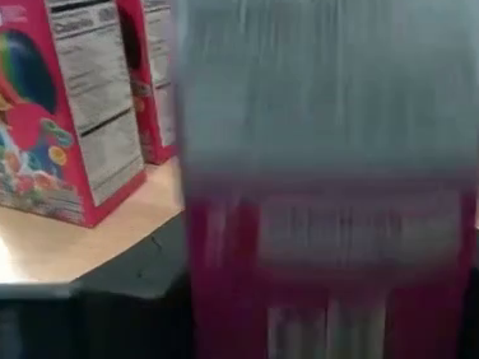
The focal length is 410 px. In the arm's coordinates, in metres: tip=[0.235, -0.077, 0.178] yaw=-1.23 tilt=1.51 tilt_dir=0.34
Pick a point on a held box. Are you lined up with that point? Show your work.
Held box: at (330, 157)
Where the gripper would land, going straight down: (308, 326)
Gap right in the picture: about -0.003 m
Gap up in the picture: about -0.045 m, after correcting for the viewing angle (in raw pixels, the point is above the landing spot)
Picture right, in the arm's axes = (cos(yaw), sin(yaw)) = (cos(-1.23), sin(-1.23)) = (0.334, -0.942)
Picture up, in the arm's axes = (-sin(yaw), cos(yaw)) = (0.942, 0.334)
Move = gap right * picture right + gap up * picture up = -0.003 * (0.334, -0.942) + (-0.045) * (0.942, 0.334) = (-0.043, -0.012) m
Target = tip + move = (0.235, -0.077) + (-0.043, -0.012) = (0.192, -0.089) m
Distance to move = sqrt((-0.043)^2 + (-0.012)^2) = 0.045 m
Lined up (within 0.02 m)? 0.045 >= 0.02, so no
